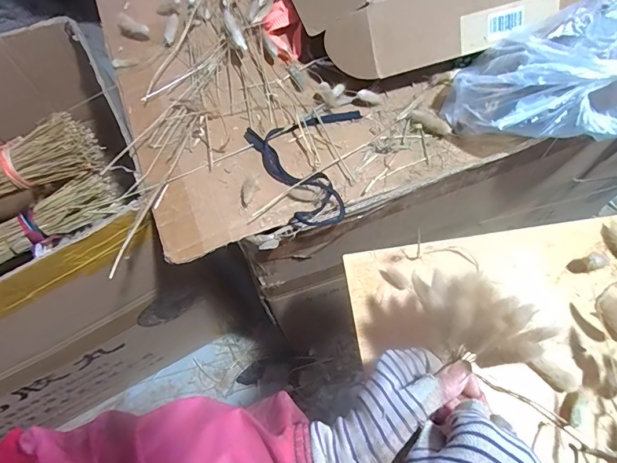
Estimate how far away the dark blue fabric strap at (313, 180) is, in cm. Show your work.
Endpoints: (247, 128), (343, 217)
Physical span ≈ 14.7 cm
Span in the image = √((343 − 247)² + (217 − 128)²) = 131 px
Focal length ≈ 400 px
Distance = focal length × physical span / span in the image = 400 × 14.7 / 131 = 44.9 cm
